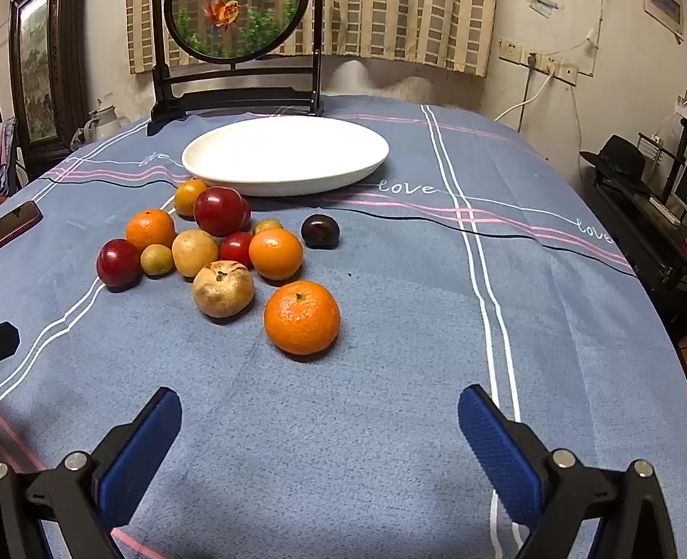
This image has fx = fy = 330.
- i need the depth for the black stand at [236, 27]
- About 0.483 m from the camera.
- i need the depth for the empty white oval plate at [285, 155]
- About 0.418 m from the camera.
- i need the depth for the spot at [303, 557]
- About 0.105 m from the camera.
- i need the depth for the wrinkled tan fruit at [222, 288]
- About 0.197 m from the camera.
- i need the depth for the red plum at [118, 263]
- About 0.209 m from the camera.
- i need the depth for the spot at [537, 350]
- About 0.197 m from the camera.
